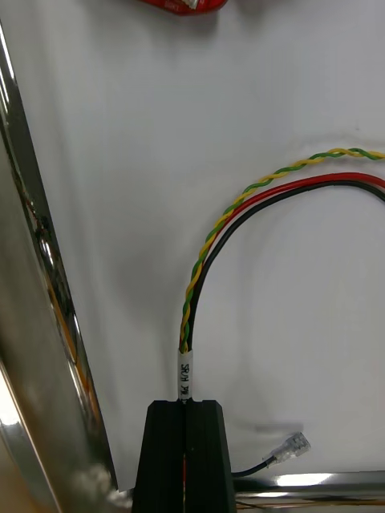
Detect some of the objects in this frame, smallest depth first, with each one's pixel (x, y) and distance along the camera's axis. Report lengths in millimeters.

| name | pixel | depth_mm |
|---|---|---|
| shiny metal frame | [55, 456] | 121 |
| clear plastic connector | [297, 445] | 148 |

